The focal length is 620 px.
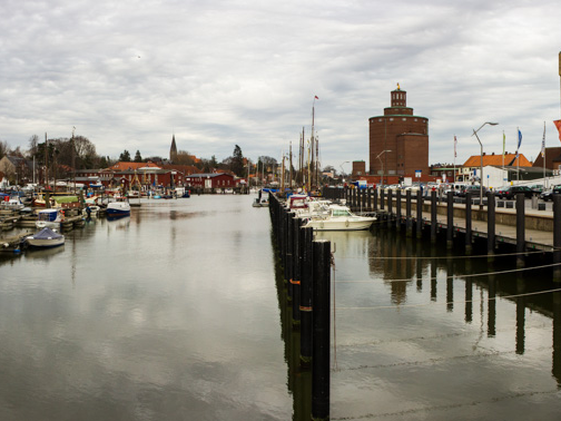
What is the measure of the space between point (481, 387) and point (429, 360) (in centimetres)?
177

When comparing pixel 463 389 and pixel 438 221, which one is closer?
pixel 463 389

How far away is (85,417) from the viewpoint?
10.9m

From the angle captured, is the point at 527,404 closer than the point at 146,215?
Yes

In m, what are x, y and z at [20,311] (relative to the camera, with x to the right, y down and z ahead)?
(-8.08, 3.13, 18.95)

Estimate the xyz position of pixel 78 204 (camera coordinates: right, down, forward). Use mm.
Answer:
(-21906, -656, 66381)

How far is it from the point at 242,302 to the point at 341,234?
24.1 metres

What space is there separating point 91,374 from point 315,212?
1487 inches

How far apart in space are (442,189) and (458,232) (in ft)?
122

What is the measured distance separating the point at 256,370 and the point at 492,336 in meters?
6.60

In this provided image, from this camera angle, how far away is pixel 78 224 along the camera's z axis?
178 feet

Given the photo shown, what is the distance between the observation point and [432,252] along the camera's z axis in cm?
3334

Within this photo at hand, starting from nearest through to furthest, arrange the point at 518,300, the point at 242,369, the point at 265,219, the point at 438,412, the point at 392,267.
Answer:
the point at 438,412, the point at 242,369, the point at 518,300, the point at 392,267, the point at 265,219

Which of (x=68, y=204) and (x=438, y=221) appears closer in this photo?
(x=438, y=221)

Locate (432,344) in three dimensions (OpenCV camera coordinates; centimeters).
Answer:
(369, 328, 1539)

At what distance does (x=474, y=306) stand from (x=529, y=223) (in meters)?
11.0

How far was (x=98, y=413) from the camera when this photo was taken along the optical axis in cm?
1104

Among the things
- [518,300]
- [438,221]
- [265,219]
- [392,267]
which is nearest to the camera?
[518,300]

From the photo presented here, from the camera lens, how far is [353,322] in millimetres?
17542

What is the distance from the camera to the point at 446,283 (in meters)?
24.2

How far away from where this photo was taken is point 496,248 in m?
30.8

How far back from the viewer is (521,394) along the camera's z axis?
12.1 meters

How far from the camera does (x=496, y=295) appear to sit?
2159cm
